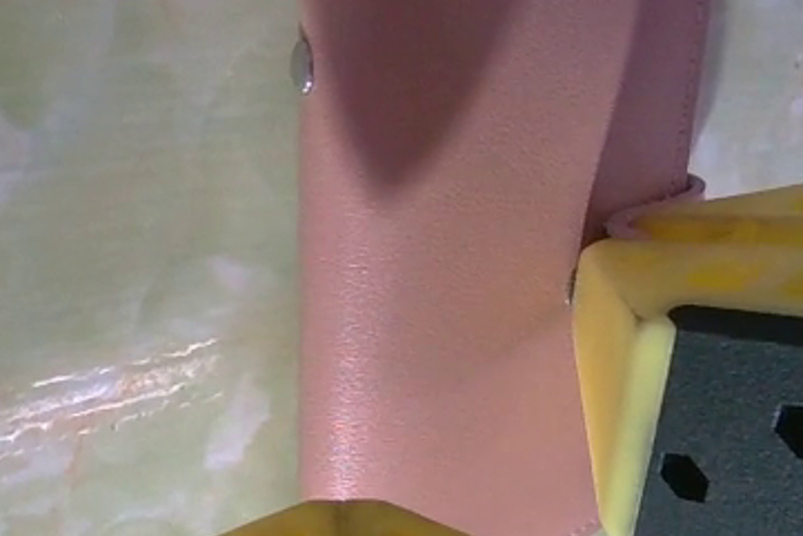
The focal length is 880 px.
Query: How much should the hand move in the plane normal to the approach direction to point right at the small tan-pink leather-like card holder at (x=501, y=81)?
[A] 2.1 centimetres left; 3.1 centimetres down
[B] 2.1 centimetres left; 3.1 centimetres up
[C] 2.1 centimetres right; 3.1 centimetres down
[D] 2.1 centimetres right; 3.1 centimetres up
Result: D
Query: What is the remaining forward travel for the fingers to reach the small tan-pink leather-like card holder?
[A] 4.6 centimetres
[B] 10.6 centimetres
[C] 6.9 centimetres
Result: A
